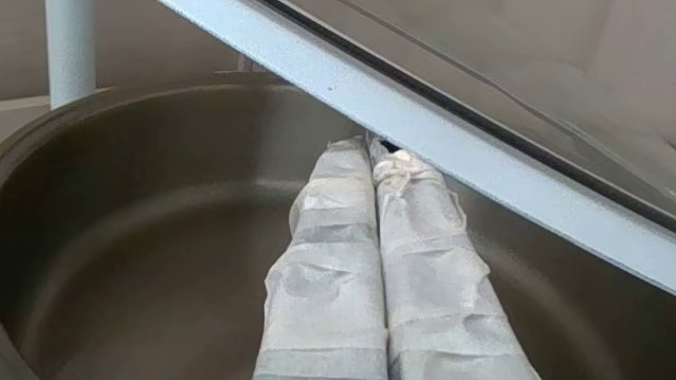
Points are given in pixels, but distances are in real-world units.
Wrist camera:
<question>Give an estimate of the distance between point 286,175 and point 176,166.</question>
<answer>approx. 7.2 centimetres</answer>
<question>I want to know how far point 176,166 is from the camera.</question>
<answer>approx. 41.5 centimetres</answer>
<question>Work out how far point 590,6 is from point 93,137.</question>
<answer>approx. 31.7 centimetres</answer>
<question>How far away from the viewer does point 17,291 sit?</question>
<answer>approx. 31.3 centimetres</answer>
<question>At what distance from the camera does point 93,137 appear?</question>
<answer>approx. 36.1 centimetres</answer>
